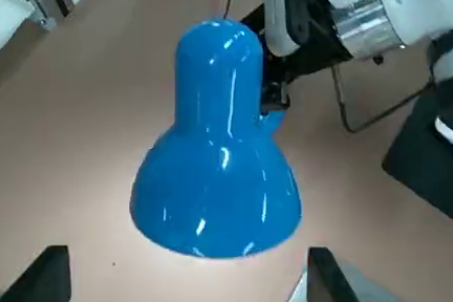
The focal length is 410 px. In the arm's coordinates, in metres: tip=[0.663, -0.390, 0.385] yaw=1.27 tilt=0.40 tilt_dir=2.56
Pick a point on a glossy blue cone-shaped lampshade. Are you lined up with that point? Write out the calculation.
Glossy blue cone-shaped lampshade: at (214, 193)
Spot straight below the gripper: (185, 244)
Error right in the image ≈ 0.015 m
Error up in the image ≈ 0.028 m
Image right, in the arm's axes = (cos(yaw), sin(yaw)) = (cos(1.27), sin(1.27)) = (0.296, 0.955)
Image up, in the arm's axes = (-sin(yaw), cos(yaw)) = (-0.955, 0.296)
Move = error right × image right + error up × image up = 0.015 × (0.296, 0.955) + 0.028 × (-0.955, 0.296) = (-0.022, 0.023) m
Goal = tip + move = (0.663, -0.390) + (-0.022, 0.023) = (0.641, -0.367) m
Distance to move = √((-0.022)² + 0.023²) = 0.032 m
Lined up (within 0.02 m)? 0.032 ≥ 0.02, so no
